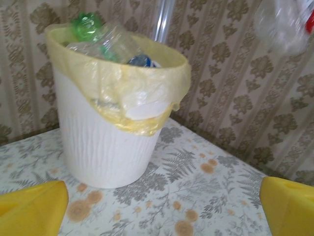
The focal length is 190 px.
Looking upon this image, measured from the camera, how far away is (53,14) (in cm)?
44.8

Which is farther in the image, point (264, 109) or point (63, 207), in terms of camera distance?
point (264, 109)

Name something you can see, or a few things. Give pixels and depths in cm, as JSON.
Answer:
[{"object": "bin", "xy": [105, 142], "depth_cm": 35.3}]

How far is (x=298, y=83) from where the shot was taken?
549 millimetres

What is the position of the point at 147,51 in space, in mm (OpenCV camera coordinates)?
(-29, -173, 490)

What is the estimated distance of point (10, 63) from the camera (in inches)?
16.73

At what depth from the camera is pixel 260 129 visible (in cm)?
65.2

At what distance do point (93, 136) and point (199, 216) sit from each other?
0.976 ft

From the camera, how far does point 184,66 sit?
0.335 m

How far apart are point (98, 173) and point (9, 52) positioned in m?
0.327

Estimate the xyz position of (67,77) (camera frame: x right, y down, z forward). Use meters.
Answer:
(-0.141, -0.064, 0.296)

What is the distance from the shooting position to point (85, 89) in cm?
28.7

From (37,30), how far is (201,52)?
1.677 ft

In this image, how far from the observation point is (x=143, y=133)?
350 mm

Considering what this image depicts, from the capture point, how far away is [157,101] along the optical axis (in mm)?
287

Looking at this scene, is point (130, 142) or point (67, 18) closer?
point (130, 142)

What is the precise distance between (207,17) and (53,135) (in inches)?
24.46

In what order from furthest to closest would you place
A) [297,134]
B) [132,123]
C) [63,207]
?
[297,134] → [132,123] → [63,207]
